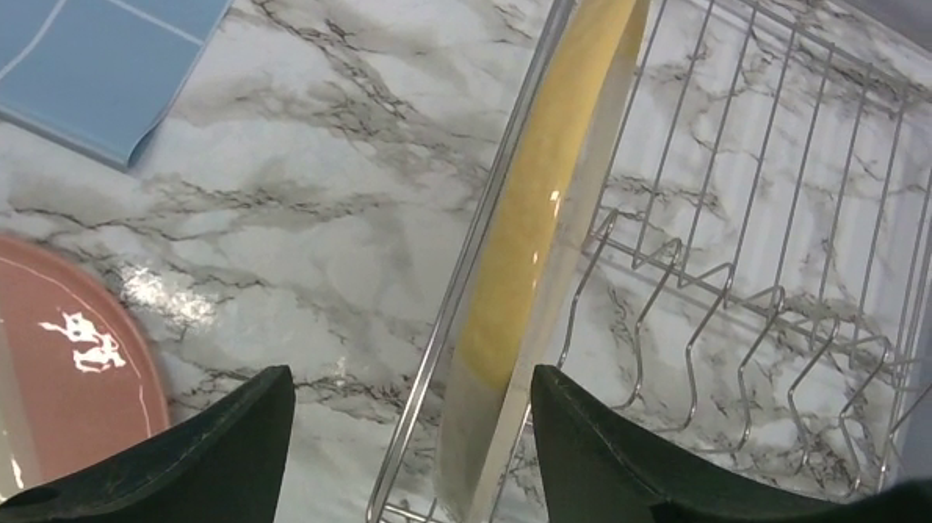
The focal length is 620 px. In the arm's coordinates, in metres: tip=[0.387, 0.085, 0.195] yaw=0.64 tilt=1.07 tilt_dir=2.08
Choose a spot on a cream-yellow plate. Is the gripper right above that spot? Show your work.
Cream-yellow plate: at (558, 171)
Spot straight below the gripper: (348, 401)
Offset right in the picture ≈ 0.030 m
Offset up in the picture ≈ 0.046 m
Picture right, in the arm's axes = (cos(yaw), sin(yaw)) = (cos(0.64), sin(0.64)) = (0.802, 0.597)
Picture up, in the arm's axes = (-sin(yaw), cos(yaw)) = (-0.597, 0.802)
Move = offset right × picture right + offset up × picture up = 0.030 × (0.802, 0.597) + 0.046 × (-0.597, 0.802) = (-0.003, 0.055) m
New position = tip + move = (0.387, 0.085) + (-0.003, 0.055) = (0.384, 0.140) m
Length of the move = √((-0.003)² + 0.055²) = 0.055 m
Lined up (within 0.02 m)? 0.055 ≥ 0.02, so no
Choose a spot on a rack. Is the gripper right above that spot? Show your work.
Rack: at (760, 234)
Spot straight below the gripper: (348, 401)
Offset right in the picture ≈ 0.260 m
Offset up in the picture ≈ 0.103 m
Picture right, in the arm's axes = (cos(yaw), sin(yaw)) = (cos(0.64), sin(0.64)) = (0.802, 0.597)
Picture up, in the arm's axes = (-sin(yaw), cos(yaw)) = (-0.597, 0.802)
Move = offset right × picture right + offset up × picture up = 0.260 × (0.802, 0.597) + 0.103 × (-0.597, 0.802) = (0.147, 0.238) m
New position = tip + move = (0.387, 0.085) + (0.147, 0.238) = (0.534, 0.323) m
Length of the move = √(0.147² + 0.238²) = 0.280 m
Lined up (within 0.02 m)? 0.280 ≥ 0.02, so no
